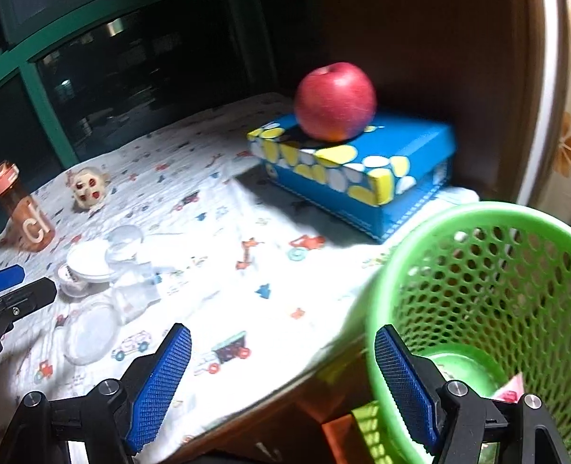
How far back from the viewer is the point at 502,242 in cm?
23.9

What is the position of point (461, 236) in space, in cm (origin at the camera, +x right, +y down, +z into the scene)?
(17.2, 0.2, 24.8)

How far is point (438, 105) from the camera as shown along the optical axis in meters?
0.29

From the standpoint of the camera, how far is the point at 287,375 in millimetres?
208

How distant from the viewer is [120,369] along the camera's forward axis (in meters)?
0.24

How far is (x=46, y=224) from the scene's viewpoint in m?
0.47

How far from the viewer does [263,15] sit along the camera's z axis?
2.228ft

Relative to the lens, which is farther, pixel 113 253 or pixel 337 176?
pixel 113 253

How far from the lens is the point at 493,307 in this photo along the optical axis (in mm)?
284

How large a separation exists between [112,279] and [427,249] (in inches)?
14.62

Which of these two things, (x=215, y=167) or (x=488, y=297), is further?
(x=215, y=167)

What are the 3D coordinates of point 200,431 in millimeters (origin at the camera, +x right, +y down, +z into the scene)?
(-66, 152, 178)

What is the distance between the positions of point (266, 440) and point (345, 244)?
27.5cm

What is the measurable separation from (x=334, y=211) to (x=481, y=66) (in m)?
0.24

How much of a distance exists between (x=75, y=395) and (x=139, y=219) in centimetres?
30.2

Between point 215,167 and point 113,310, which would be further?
point 215,167

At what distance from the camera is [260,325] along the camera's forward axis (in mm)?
247
